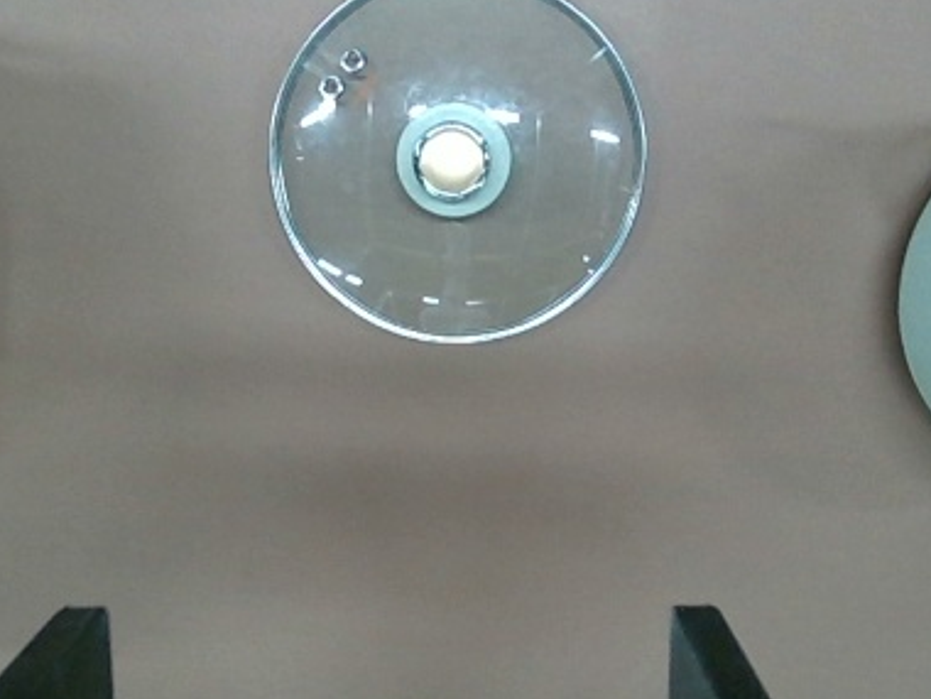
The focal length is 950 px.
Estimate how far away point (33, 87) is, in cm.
61.0
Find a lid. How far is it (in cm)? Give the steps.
Pixel: (459, 141)
Edges: (270, 154), (645, 154)
Apparent span = 645 - 270 = 375 px
Real span: about 24.1 cm
Depth = focal length * real span / apparent span = 950 * 24.1 / 375 = 61.1 cm
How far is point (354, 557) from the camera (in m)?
0.65
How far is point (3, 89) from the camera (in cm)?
61.1
